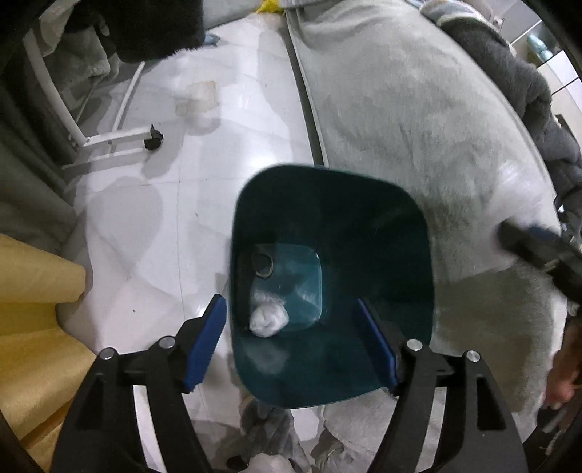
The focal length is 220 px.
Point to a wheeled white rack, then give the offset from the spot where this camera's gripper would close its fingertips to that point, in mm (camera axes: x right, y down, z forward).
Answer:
[120, 138], offset (-385, -268, 233)

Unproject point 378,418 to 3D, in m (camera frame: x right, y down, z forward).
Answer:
(0.130, 0.258, 0.227)

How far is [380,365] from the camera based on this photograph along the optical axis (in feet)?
0.238

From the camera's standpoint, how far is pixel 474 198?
0.167 metres

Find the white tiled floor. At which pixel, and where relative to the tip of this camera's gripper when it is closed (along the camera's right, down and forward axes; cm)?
(164, 218), offset (-26.3, -8.1, 28.9)

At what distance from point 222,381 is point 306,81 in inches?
30.25

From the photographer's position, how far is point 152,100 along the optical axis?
461 mm

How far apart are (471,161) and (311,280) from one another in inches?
14.77

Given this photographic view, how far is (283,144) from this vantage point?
540 millimetres

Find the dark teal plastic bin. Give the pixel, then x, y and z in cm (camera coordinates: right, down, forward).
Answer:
(407,233), at (15.1, -0.9, 25.6)

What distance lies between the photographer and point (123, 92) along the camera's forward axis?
0.423 m

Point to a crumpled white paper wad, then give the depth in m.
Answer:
[267,320], 0.401 m

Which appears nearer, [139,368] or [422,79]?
[139,368]

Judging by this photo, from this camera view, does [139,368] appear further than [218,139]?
No

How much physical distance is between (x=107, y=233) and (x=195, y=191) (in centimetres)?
23.0

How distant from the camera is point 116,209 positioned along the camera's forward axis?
38.8 cm

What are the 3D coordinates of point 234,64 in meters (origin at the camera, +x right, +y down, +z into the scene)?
(-0.184, -0.594, 0.566)

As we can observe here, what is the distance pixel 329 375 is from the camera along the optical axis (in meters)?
0.215

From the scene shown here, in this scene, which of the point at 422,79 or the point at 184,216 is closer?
the point at 422,79

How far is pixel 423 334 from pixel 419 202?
155 mm

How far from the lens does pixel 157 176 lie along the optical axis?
16.97 inches
